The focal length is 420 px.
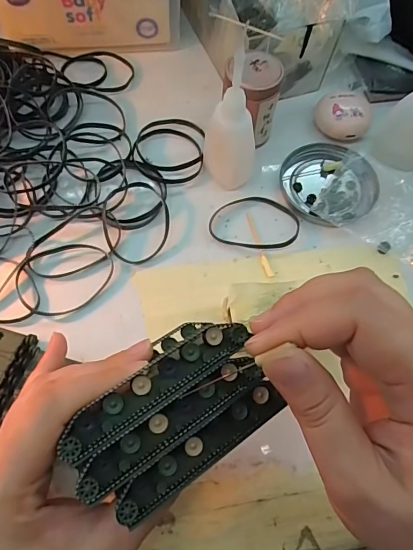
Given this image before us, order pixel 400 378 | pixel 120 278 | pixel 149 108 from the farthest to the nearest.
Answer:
pixel 149 108
pixel 120 278
pixel 400 378

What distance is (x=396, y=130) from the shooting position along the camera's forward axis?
33.8cm

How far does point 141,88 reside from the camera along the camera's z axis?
15.50 inches

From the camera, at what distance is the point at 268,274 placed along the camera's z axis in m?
0.311

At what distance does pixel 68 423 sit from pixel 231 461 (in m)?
0.130

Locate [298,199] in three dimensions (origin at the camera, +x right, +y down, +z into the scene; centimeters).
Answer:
(7.5, -6.1, 34.1)

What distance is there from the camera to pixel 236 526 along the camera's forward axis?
242 millimetres

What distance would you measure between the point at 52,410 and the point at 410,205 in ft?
0.983

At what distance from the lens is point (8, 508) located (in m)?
0.157

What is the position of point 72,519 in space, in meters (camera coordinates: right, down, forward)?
(-0.055, 0.101, 0.172)

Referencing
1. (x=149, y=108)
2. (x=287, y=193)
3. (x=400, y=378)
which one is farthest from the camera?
(x=149, y=108)

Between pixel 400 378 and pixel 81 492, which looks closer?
pixel 400 378

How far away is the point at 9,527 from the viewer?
6.18 inches

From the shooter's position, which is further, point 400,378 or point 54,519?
point 54,519

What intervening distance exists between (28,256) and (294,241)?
201 millimetres

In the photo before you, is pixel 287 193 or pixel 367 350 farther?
pixel 287 193

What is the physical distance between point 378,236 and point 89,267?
0.720 ft

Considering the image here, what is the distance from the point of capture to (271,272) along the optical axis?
12.28 inches

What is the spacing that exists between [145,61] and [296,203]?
209 mm

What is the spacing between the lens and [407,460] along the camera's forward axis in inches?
5.70

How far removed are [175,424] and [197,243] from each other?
0.169 meters

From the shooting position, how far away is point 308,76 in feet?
1.267

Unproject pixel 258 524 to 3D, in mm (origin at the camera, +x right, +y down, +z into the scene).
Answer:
(30, 145, 244)
